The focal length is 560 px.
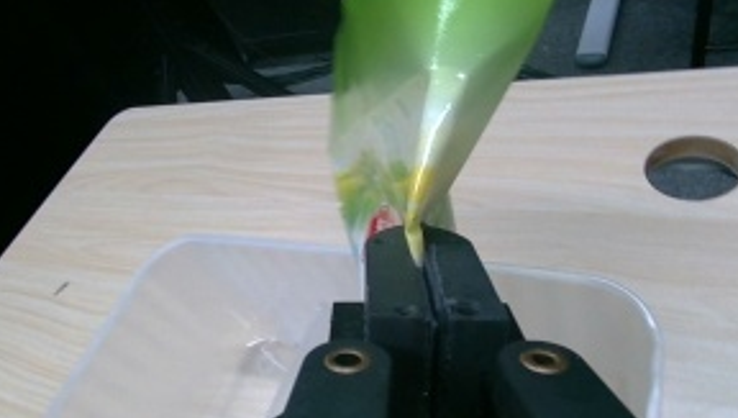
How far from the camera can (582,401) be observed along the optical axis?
6.2 cm

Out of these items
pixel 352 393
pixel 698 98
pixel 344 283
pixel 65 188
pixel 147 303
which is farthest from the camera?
pixel 65 188

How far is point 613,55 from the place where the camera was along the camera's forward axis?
130.7 cm

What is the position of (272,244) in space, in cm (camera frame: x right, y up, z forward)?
(-4.5, -1.7, 25.8)

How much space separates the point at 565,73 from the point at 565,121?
1.03 meters

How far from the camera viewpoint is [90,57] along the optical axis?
3.792ft

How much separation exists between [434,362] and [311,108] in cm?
42.2

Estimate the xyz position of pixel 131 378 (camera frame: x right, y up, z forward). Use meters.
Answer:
(-0.118, -0.084, 0.272)

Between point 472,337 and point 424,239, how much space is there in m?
0.03

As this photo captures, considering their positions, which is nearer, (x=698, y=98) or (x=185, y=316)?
(x=185, y=316)

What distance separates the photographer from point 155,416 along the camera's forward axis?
0.29 meters

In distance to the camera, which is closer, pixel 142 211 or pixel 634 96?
pixel 634 96

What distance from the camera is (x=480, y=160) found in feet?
1.24

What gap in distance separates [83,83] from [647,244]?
45.18 inches

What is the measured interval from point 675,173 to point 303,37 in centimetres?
139.3

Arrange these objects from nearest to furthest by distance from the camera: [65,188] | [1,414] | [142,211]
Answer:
1. [1,414]
2. [142,211]
3. [65,188]

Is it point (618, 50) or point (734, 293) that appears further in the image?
point (618, 50)

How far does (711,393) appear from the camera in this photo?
0.24 meters

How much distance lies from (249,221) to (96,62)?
946 millimetres

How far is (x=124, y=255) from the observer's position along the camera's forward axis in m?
0.45

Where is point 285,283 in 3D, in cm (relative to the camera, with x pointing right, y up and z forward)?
(-4.2, -3.8, 27.9)

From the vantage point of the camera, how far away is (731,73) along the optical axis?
0.35 meters

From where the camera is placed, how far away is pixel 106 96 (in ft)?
3.91
